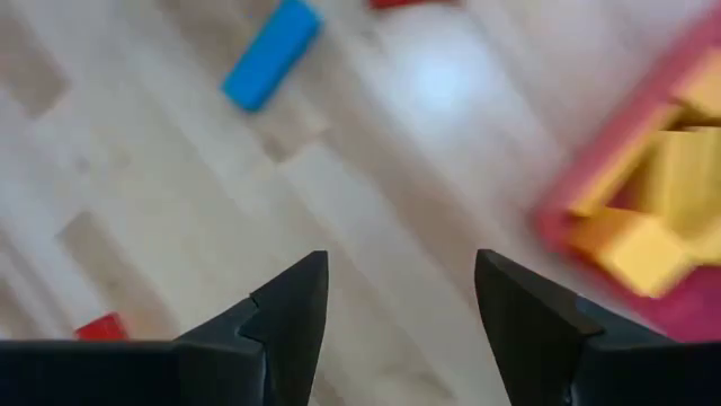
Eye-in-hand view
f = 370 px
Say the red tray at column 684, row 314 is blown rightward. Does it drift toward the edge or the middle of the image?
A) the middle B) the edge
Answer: B
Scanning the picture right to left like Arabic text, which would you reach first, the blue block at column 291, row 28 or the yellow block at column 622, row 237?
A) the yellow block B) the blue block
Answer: A
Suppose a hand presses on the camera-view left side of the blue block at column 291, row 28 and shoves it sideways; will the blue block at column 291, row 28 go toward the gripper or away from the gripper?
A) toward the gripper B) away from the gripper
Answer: A
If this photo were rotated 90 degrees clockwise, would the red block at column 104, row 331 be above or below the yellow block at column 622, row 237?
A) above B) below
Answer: A
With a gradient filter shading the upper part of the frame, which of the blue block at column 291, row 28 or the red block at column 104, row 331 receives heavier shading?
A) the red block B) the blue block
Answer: B
